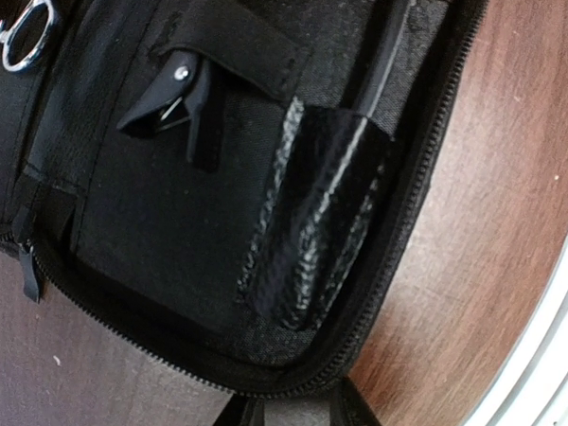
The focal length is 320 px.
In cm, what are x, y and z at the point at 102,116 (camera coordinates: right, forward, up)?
(-5.4, 8.1, 2.9)

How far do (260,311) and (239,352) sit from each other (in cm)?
1.9

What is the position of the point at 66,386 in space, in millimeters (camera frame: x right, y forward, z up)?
(-91, 98, -71)

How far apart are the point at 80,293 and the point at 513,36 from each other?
0.164 meters

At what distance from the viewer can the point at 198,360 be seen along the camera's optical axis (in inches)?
3.27

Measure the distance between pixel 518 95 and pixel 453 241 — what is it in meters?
0.054

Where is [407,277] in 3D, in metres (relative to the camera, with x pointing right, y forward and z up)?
(0.036, 0.087, -0.019)

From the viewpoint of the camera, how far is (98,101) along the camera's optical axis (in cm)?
8.1

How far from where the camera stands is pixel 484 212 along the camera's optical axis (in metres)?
0.084

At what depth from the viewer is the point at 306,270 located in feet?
0.243

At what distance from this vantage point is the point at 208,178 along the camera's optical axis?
82 mm

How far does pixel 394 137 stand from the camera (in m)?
0.074

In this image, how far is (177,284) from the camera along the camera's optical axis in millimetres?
86

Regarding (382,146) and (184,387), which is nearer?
(382,146)

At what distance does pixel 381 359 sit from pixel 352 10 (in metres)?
0.104

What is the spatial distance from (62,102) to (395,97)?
0.324ft

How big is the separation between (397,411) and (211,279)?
0.078m

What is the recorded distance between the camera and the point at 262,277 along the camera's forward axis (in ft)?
0.257

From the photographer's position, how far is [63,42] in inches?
3.08
